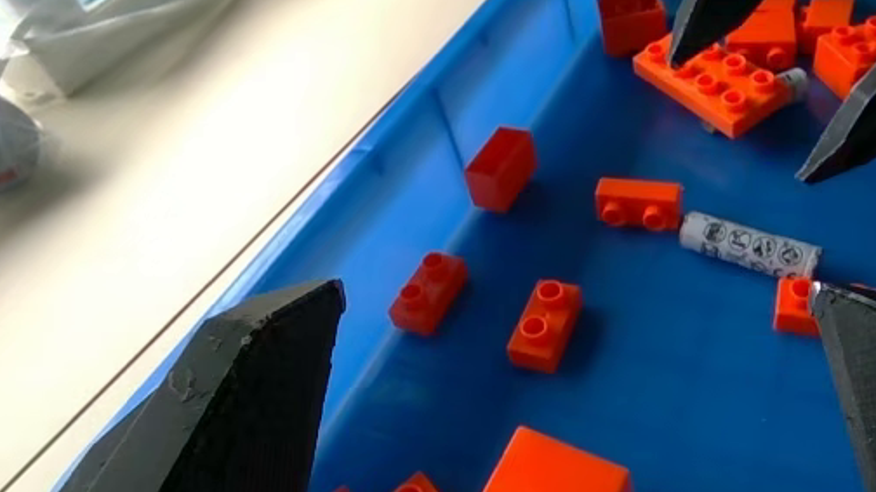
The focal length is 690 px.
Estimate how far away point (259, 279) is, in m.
0.19
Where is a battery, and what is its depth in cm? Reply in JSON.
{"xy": [765, 252], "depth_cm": 22.3}
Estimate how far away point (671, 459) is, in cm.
19.1
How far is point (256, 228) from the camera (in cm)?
29.1
